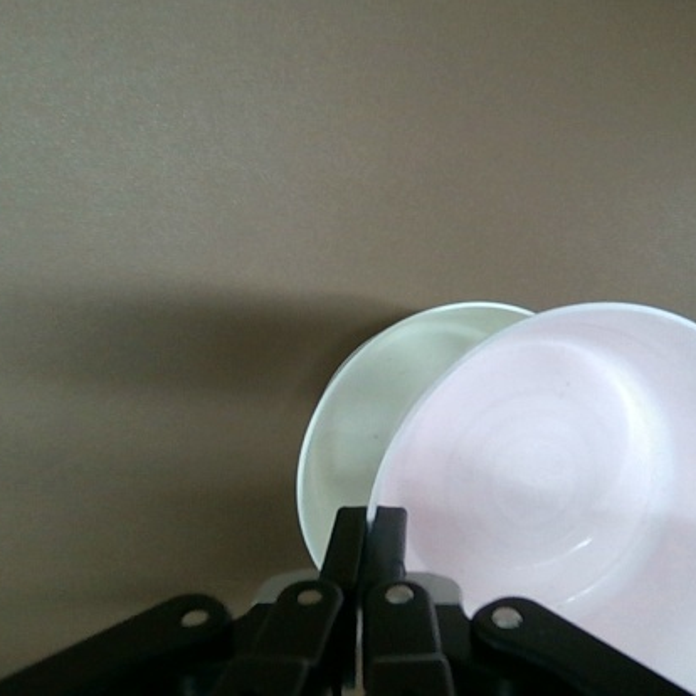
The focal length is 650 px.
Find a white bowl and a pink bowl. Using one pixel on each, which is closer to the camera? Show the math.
White bowl: pixel (370, 411), depth ≈ 24.4 cm
Pink bowl: pixel (607, 476), depth ≈ 19.6 cm
Comparison: 19.6 < 24.4
Closer to the camera: pink bowl
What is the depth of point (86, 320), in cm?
21.6
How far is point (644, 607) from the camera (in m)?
0.18
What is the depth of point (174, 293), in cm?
22.3
